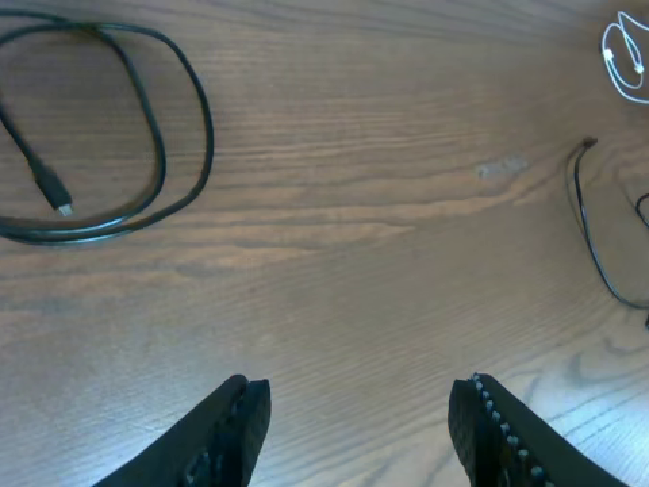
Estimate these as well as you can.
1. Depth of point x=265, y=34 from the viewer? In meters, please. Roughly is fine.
approximately 0.37 metres
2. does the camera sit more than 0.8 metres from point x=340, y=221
no
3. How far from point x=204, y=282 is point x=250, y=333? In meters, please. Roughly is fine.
approximately 0.05 metres
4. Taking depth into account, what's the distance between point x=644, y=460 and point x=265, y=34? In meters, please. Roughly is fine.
approximately 0.63 metres
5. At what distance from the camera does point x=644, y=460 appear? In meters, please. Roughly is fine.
approximately 0.49 metres
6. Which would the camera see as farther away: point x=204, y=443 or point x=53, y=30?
point x=53, y=30
